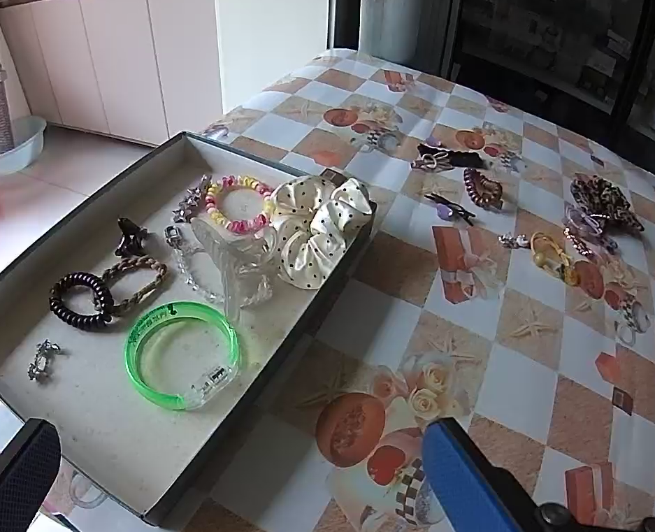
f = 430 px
closer to viewer the spot at (x=524, y=405) vs the spot at (x=609, y=259) = spot at (x=524, y=405)
camera-to-polka-dot scrunchie at pixel (x=319, y=224) distance (millimeters) = 327
estimated 3D distance, the polka-dot scrunchie at pixel (x=319, y=224) to the checkered floral cloth at pixel (x=531, y=384) (millimeters) = 206
relative depth the spot at (x=530, y=196) wrt the checkered floral cloth at pixel (x=531, y=384) (millimeters) = 176
Distance (the spot at (x=530, y=196), the spot at (x=26, y=279)) (millimeters) = 532
the spot at (x=330, y=74) depth estimate (millimeters) = 637
